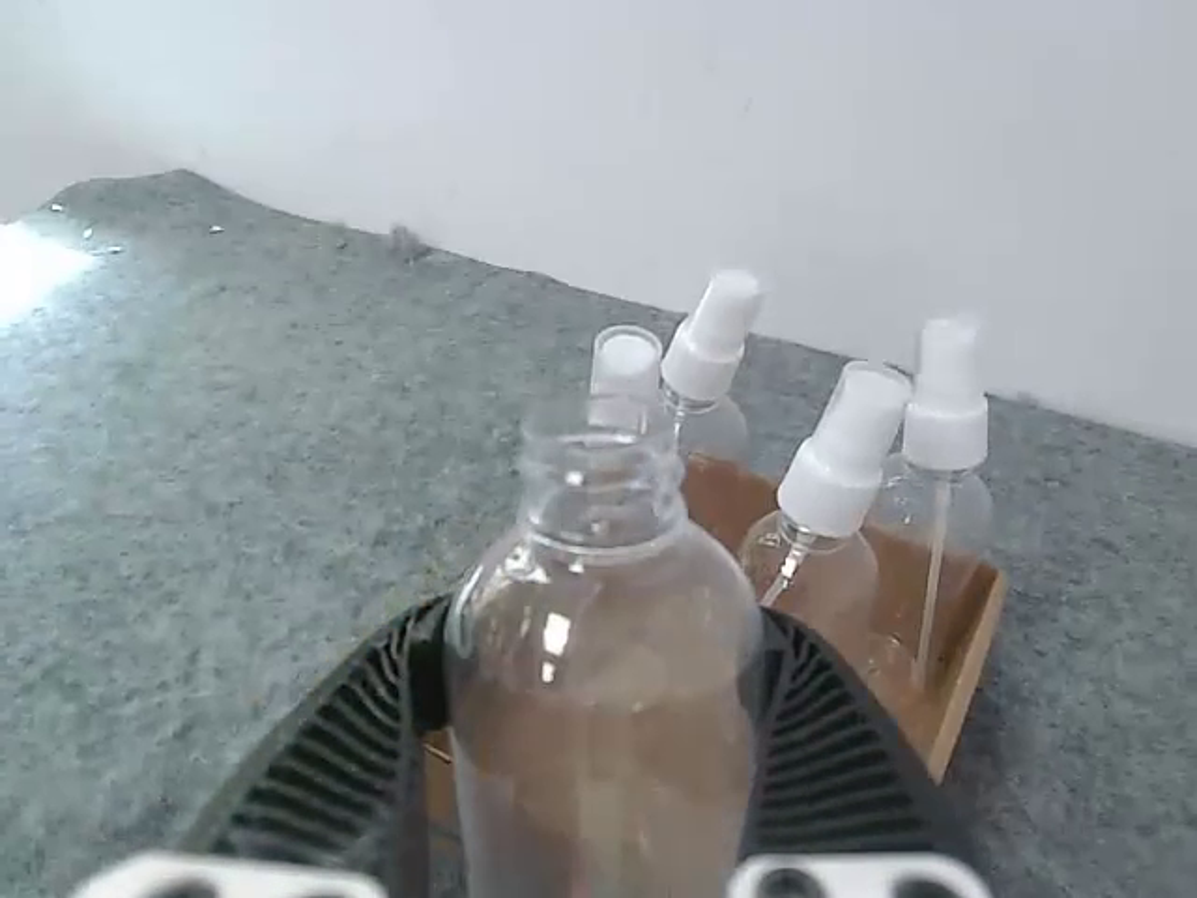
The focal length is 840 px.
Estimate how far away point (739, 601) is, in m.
0.117
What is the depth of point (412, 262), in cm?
56.4
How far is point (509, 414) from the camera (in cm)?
44.1
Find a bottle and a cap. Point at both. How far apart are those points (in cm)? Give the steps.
Bottle: at (605, 625), depth ≈ 10.8 cm
Cap: at (833, 477), depth ≈ 21.5 cm
Offset across the image ≈ 5.9 cm
Depth offset = 21.5 − 10.8 = 10.7 cm
Straight-line distance = √(offset across the image² + depth offset²) = √(5.9² + 10.7²) = 12.2 cm
